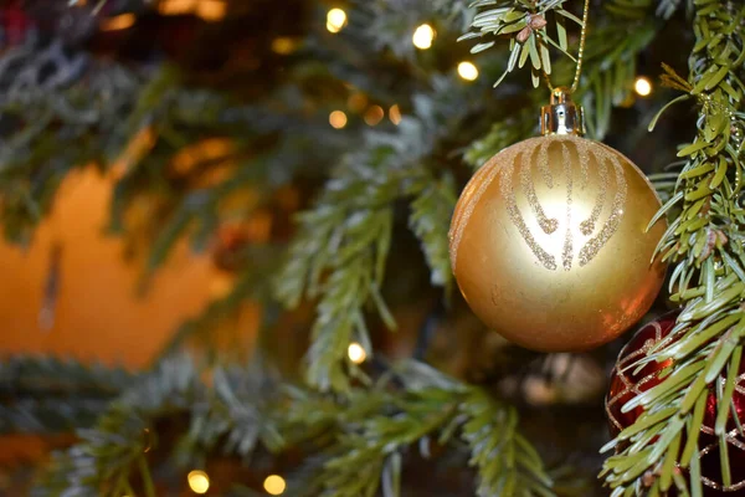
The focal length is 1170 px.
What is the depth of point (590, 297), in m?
0.315
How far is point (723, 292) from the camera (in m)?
0.294
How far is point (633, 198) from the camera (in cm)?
31.8
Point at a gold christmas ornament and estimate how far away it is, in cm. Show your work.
Location: (556, 237)
Edge pixels: (556, 88), (559, 349)
Span in pixels = sqrt((559 - 556)**2 + (349 - 88)**2) = 261 px
Actual span ~ 7.1 cm
Distance = focal length * actual span / span in pixels = 1170 * 7.1 / 261 = 31.8 cm
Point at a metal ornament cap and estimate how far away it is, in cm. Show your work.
Location: (561, 114)
Edge pixels: (553, 90), (568, 133)
Span in pixels = sqrt((568 - 553)**2 + (133 - 90)**2) = 46 px
Actual span ~ 1.3 cm
Distance = focal length * actual span / span in pixels = 1170 * 1.3 / 46 = 33.1 cm
